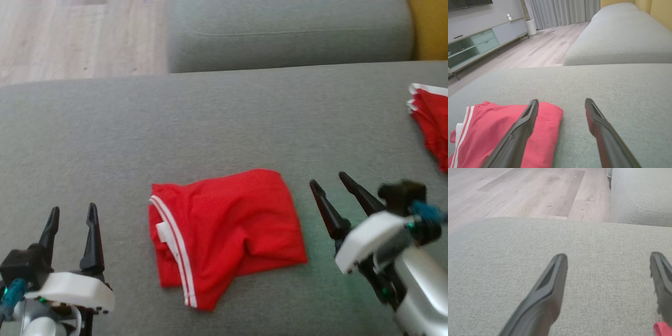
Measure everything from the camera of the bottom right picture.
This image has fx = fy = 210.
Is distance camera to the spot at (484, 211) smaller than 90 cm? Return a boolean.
false
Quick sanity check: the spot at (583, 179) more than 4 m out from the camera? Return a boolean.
false
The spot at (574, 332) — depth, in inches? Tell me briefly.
Along the camera's viewing axis, the spot at (574, 332) is 9.0 in out.
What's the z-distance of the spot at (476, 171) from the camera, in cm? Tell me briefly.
The z-distance from the camera to the spot at (476, 171) is 220.7 cm.
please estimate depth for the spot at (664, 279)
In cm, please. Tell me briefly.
The camera sees the spot at (664, 279) at a depth of 7.9 cm.
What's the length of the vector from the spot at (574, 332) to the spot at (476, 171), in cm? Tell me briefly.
The spot at (574, 332) and the spot at (476, 171) are 230.7 cm apart.
